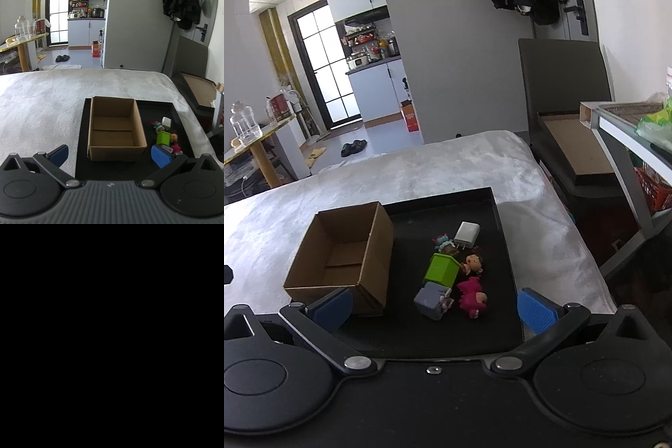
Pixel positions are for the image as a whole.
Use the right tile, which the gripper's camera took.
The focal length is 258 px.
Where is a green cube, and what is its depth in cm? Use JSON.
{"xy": [442, 270], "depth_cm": 38.0}
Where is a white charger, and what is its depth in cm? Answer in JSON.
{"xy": [467, 235], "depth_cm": 45.4}
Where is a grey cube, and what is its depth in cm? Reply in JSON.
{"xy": [429, 299], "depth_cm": 35.2}
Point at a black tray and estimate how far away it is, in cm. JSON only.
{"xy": [506, 276], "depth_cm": 39.2}
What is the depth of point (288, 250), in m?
0.581
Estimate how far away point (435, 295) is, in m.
0.356
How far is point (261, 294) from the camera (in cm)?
48.3
